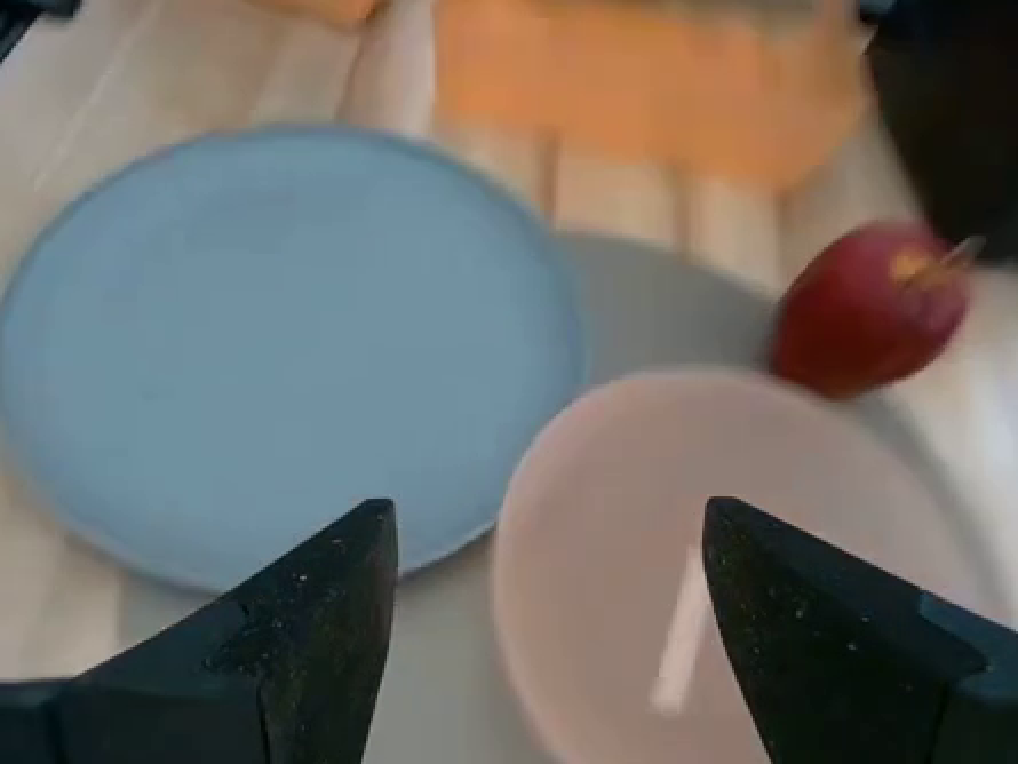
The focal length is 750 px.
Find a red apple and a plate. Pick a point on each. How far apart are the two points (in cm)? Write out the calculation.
Red apple: pixel (872, 305), depth ≈ 32.1 cm
Plate: pixel (289, 339), depth ≈ 34.6 cm
Gap across the image ≈ 25.9 cm
Depth gap = 34.6 − 32.1 = 2.5 cm
Total distance = √(gap across the image² + depth gap²) = √(25.9² + 2.5²) = 26.0 cm
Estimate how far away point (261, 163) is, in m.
0.404
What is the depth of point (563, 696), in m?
0.261
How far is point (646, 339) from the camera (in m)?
0.383
